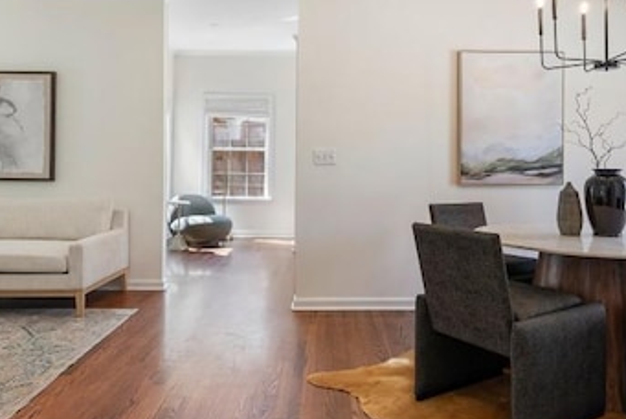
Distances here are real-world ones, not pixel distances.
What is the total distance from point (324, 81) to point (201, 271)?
8.72 feet

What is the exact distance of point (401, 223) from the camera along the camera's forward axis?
423cm

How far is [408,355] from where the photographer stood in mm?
3183

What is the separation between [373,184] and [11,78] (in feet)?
10.5

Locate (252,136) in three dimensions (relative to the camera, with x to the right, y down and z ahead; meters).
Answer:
(-0.88, -1.08, 8.30)

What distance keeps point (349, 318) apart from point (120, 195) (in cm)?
231

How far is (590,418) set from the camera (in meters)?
2.30

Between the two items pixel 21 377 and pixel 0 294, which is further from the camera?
pixel 0 294

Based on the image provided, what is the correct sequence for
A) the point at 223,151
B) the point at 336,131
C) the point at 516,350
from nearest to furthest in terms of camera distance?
the point at 516,350, the point at 336,131, the point at 223,151

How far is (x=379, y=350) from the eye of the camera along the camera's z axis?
3317 mm

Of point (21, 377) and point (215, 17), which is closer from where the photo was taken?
point (21, 377)

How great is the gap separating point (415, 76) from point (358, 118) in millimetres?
535

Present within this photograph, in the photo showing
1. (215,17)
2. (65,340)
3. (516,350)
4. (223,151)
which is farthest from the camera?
(223,151)

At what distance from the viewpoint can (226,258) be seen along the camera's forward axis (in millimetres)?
6742

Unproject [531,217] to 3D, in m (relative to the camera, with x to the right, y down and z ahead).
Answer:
(1.67, 0.06, 4.23)

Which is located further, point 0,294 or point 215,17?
point 215,17

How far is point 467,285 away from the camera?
2.22 m

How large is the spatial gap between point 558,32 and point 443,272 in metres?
2.68

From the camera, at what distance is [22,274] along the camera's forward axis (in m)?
4.06

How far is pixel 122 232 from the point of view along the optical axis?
473 cm

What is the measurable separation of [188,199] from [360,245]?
393 cm

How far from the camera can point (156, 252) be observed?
4.95 metres

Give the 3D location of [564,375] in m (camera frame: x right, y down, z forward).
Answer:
(0.97, 0.63, 2.15)
